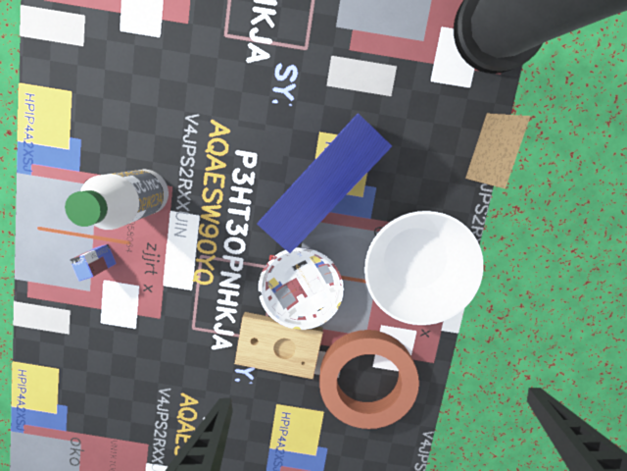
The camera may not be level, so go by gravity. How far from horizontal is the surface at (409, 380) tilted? About 0°
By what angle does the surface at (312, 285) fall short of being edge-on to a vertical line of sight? About 90°
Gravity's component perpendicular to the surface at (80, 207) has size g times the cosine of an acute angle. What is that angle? About 0°
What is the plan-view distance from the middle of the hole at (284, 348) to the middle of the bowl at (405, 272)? About 18.4 cm
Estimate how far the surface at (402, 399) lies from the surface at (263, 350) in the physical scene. About 17.2 cm
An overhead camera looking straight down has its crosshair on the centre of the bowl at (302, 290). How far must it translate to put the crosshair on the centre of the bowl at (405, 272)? About 13.2 cm
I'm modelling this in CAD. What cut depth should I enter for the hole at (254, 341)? About 1.0 cm
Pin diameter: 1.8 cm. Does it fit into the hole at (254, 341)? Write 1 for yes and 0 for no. 0
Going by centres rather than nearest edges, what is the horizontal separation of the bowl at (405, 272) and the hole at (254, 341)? About 21.0 cm
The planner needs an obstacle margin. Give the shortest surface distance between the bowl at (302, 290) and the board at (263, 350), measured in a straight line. About 0.9 cm
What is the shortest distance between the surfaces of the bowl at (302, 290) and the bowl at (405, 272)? About 2.8 cm
